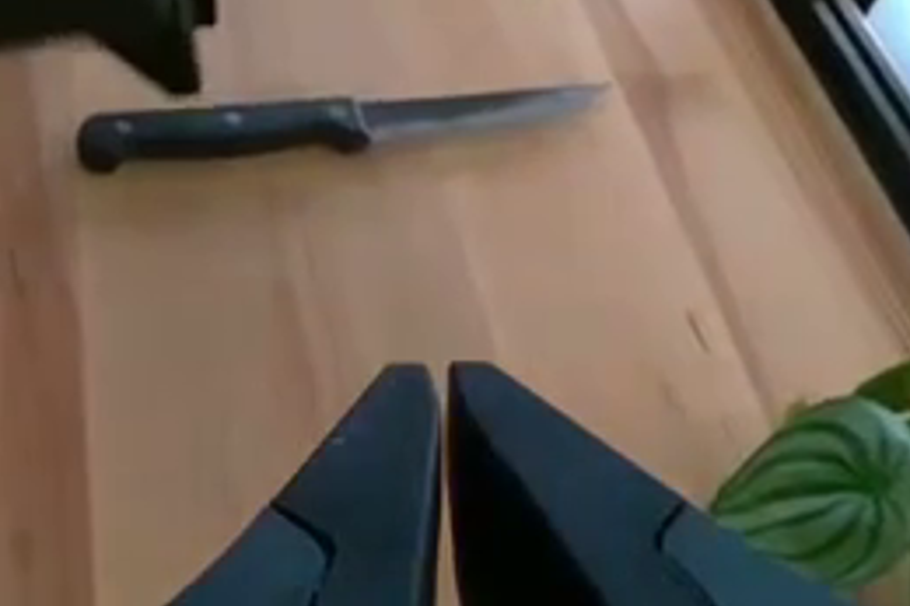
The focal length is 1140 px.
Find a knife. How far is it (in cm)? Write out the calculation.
Pixel: (334, 124)
Edge pixels: (77, 144), (590, 103)
Apparent size = sqrt((590 - 77)**2 + (144 - 103)**2) = 515 px
Real size ~ 20.4 cm
Distance = focal length * real size / apparent size = 1140 * 20.4 / 515 = 45.2 cm
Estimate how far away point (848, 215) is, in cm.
44.6
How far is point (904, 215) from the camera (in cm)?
44.8
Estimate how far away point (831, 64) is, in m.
0.492
